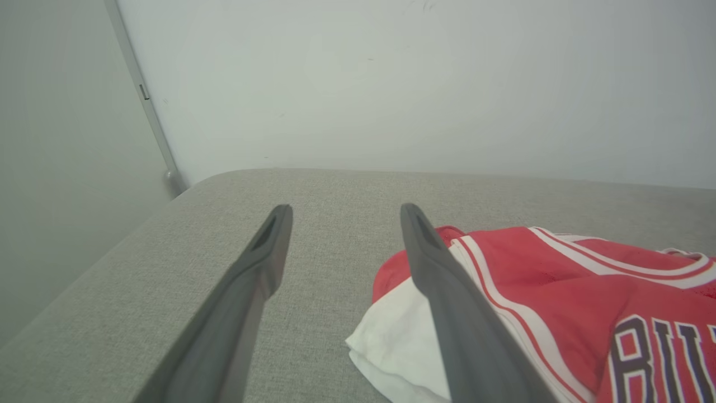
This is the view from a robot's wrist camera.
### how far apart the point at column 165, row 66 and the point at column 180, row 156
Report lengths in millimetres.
241 mm.

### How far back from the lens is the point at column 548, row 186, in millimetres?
408 mm.

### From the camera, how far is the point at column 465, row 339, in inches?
2.4 in.

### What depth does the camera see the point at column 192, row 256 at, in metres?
0.296 m.

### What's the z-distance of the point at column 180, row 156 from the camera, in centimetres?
76.4 cm.

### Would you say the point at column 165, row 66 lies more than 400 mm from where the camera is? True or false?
True.

